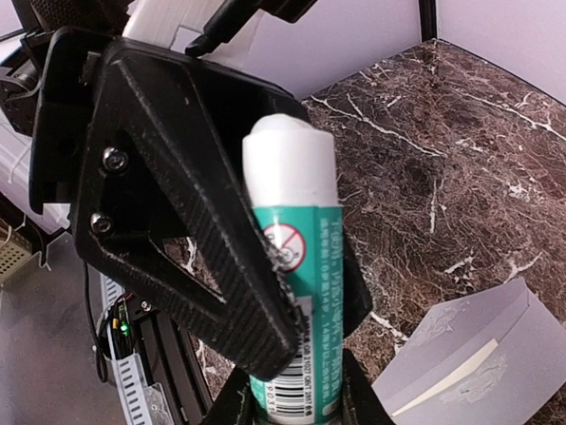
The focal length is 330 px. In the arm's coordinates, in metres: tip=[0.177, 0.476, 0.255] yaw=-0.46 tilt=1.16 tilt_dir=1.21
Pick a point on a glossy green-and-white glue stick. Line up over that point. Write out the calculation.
Glossy green-and-white glue stick: pixel (304, 254)
Going straight down, the gripper lands at: (296, 362)
Offset right in the image ≈ 0.012 m
Offset up in the image ≈ 0.014 m
Image right, in the arm's axes = (cos(yaw), sin(yaw)) = (cos(-0.46), sin(-0.46)) = (0.896, -0.444)
Image up, in the arm's axes = (-sin(yaw), cos(yaw)) = (0.444, 0.896)
Move = offset right × image right + offset up × image up = 0.012 × (0.896, -0.444) + 0.014 × (0.444, 0.896) = (0.017, 0.007) m
New position = tip + move = (0.177, 0.476) + (0.017, 0.007) = (0.194, 0.483) m
Length of the move = √(0.017² + 0.007²) = 0.018 m
Lined up already (within 0.02 m)? 0.018 < 0.02, so yes
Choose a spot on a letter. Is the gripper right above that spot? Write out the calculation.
Letter: pixel (446, 381)
Going straight down, the gripper lands at: (296, 362)
Offset right in the image ≈ 0.095 m
Offset up in the image ≈ 0.010 m (as if seen from straight overhead; perspective puts the point's pixel below the landing spot)
Image right, in the arm's axes = (cos(yaw), sin(yaw)) = (cos(-0.46), sin(-0.46)) = (0.896, -0.444)
Image up, in the arm's axes = (-sin(yaw), cos(yaw)) = (0.444, 0.896)
Move = offset right × image right + offset up × image up = 0.095 × (0.896, -0.444) + 0.010 × (0.444, 0.896) = (0.090, -0.033) m
New position = tip + move = (0.177, 0.476) + (0.090, -0.033) = (0.267, 0.443) m
Length of the move = √(0.090² + (-0.033)²) = 0.096 m
Lined up (within 0.02 m)? 0.096 ≥ 0.02, so no
